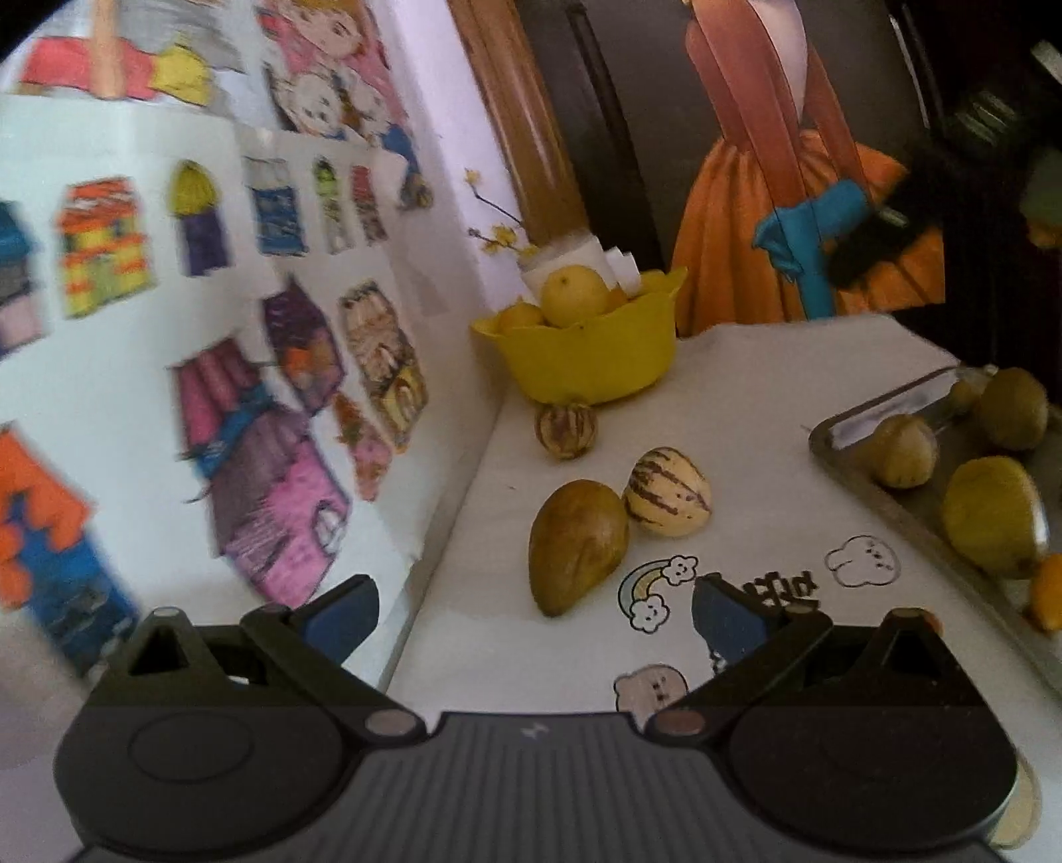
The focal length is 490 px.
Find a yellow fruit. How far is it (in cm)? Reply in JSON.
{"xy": [573, 292], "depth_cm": 37.2}
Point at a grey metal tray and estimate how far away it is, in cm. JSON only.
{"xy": [912, 514], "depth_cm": 22.1}
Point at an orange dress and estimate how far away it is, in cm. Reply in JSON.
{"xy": [764, 163], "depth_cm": 63.3}
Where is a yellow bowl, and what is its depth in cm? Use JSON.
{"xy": [606, 358], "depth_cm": 41.7}
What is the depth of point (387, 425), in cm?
28.3
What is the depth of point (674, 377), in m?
0.48
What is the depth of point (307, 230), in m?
0.23
